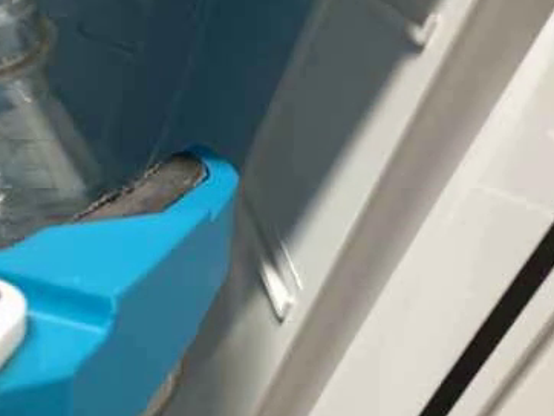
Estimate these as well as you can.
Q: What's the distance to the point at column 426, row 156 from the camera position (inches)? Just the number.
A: 6.5
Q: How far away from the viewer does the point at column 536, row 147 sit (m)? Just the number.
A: 0.145
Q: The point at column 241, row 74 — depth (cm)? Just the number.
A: 27.6
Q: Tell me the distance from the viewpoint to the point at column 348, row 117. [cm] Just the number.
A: 18.6
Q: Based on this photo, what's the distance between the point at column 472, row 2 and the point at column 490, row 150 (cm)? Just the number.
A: 3.3
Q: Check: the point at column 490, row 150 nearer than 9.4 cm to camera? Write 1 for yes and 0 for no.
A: 0
